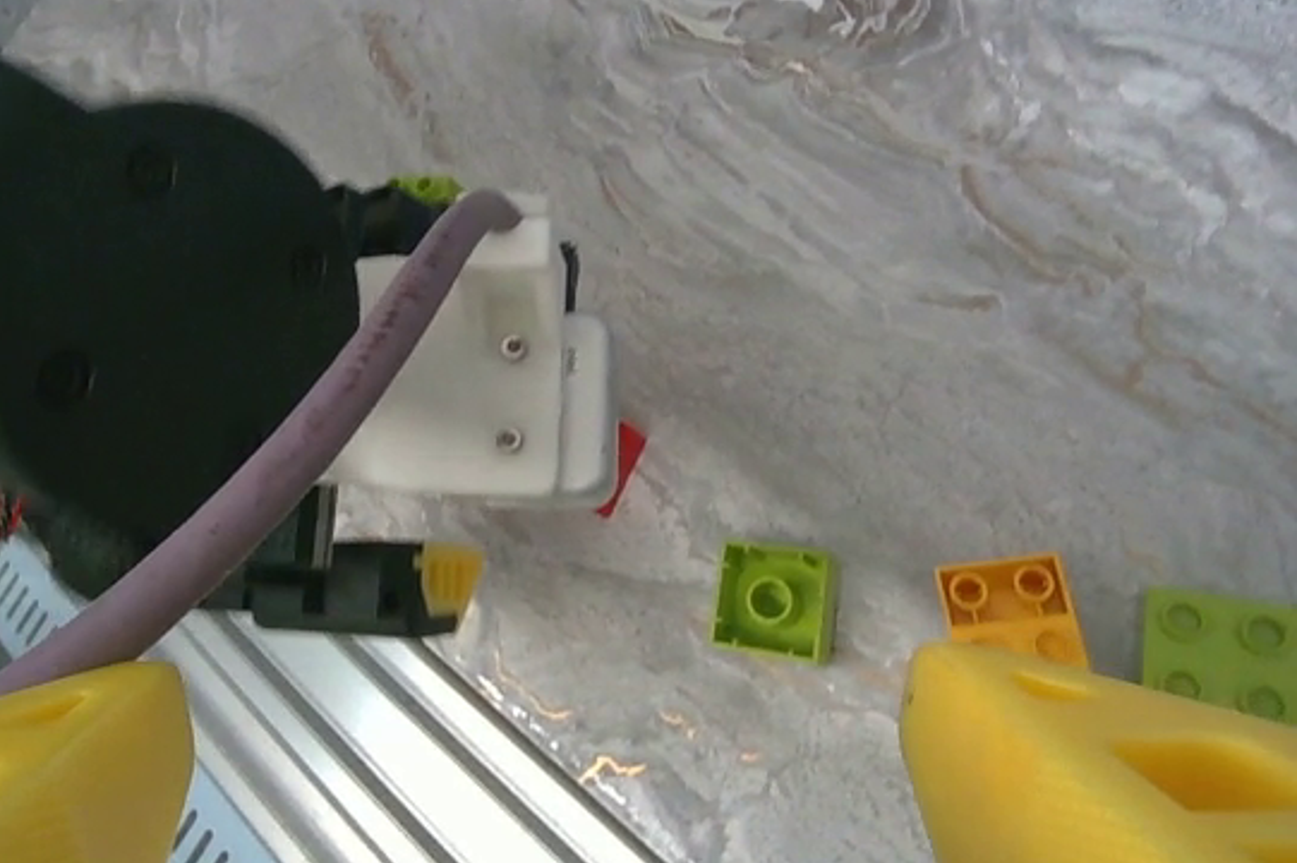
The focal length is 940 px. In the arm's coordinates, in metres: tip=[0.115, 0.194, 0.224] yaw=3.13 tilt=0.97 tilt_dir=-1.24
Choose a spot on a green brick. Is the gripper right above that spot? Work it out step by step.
Green brick: pixel (777, 593)
Where the gripper would land: (870, 751)
Error right in the picture: about -0.017 m
Error up in the picture: about 0.044 m
Picture right, in the arm's axes = (cos(yaw), sin(yaw)) = (cos(3.13), sin(3.13)) = (-1.000, 0.012)
Picture up, in the arm's axes = (-sin(yaw), cos(yaw)) = (-0.012, -1.000)
Move = error right * picture right + error up * picture up = -0.017 * (-1.000, 0.012) + 0.044 * (-0.012, -1.000) = (0.016, -0.044) m
Goal = tip + move = (0.115, 0.194) + (0.016, -0.044) = (0.131, 0.150) m
Distance to move = sqrt(0.016^2 + (-0.044)^2) = 0.047 m
Lined up (within 0.02 m)? 0.047 >= 0.02, so no
